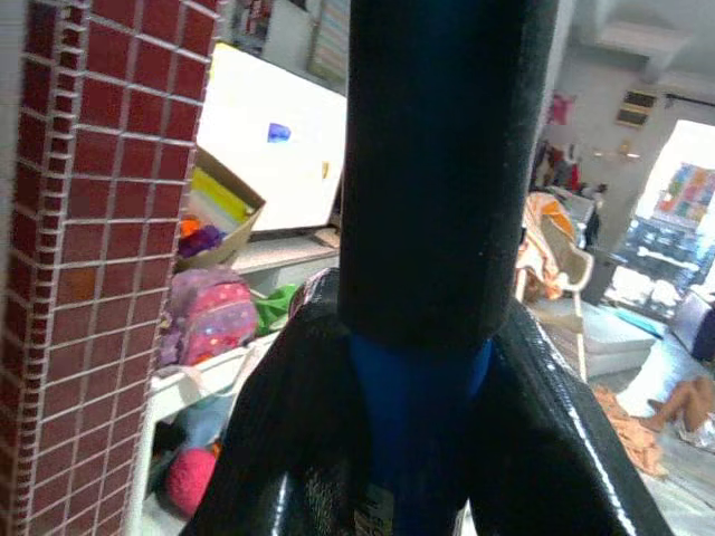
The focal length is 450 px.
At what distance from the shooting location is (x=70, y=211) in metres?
0.455

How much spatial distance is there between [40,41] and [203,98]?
171 mm

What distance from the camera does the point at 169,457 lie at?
98.6 centimetres

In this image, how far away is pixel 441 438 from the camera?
63 mm

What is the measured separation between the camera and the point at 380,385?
0.198 feet

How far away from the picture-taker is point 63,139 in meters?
0.424

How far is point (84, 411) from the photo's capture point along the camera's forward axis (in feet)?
1.871

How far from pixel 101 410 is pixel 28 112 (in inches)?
14.86

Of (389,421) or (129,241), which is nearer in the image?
(389,421)

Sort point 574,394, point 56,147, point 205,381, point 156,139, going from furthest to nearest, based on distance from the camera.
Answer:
point 205,381
point 156,139
point 56,147
point 574,394

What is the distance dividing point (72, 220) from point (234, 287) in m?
0.471

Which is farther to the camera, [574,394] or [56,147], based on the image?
[56,147]

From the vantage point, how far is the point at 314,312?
0.215 feet

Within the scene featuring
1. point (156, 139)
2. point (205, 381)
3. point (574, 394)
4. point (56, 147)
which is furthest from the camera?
point (205, 381)

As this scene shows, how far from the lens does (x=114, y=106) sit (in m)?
0.452

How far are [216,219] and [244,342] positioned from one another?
298 mm

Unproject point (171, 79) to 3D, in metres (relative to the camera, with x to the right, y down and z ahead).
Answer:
(-0.208, -0.197, 0.496)

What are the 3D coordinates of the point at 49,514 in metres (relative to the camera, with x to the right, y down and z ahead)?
(-0.404, 0.331, 0.589)

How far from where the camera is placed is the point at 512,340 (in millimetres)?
65

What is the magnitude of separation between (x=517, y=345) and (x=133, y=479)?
0.848 meters

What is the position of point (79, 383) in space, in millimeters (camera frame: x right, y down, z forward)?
(-341, 150, 546)

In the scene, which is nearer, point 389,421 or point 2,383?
point 389,421

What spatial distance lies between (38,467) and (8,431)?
5.7cm
